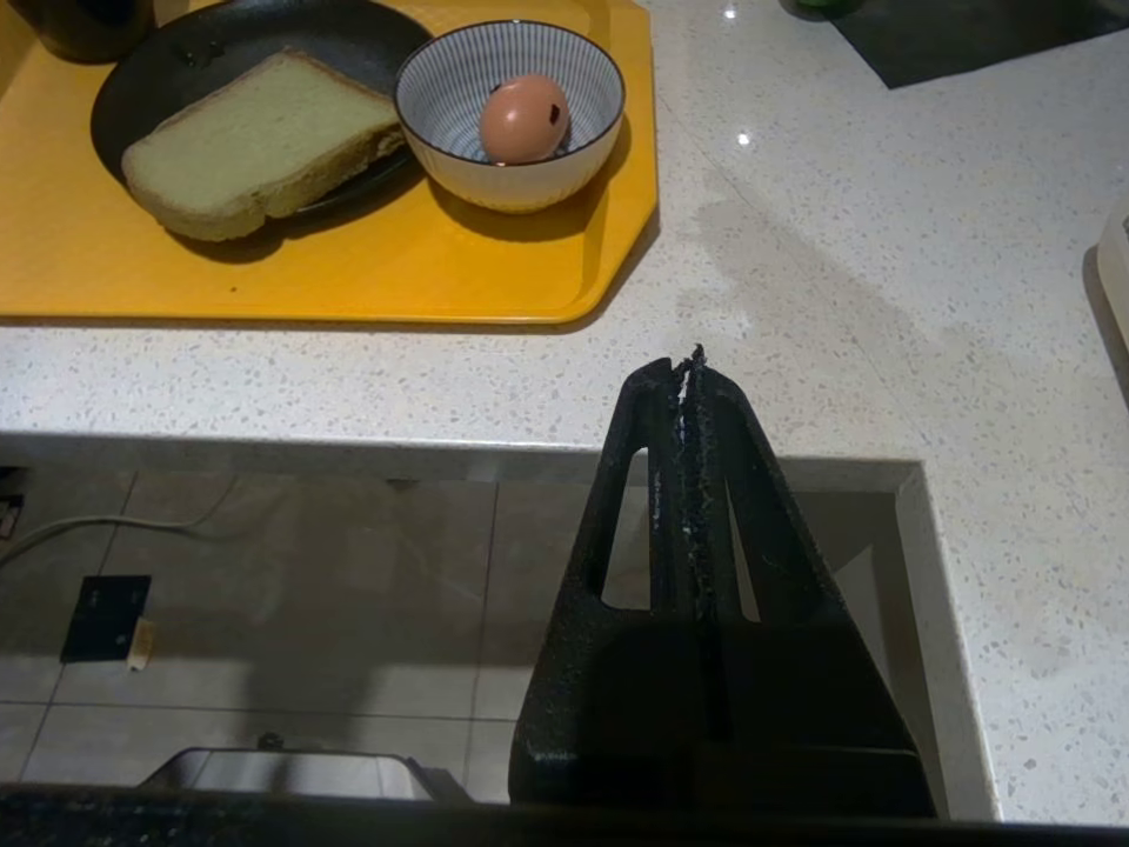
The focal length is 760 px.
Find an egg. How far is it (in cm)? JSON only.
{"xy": [526, 113], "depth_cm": 38.7}
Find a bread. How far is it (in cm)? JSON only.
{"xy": [291, 131], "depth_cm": 40.6}
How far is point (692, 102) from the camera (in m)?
0.461
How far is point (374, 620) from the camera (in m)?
1.171
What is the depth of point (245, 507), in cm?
126.4
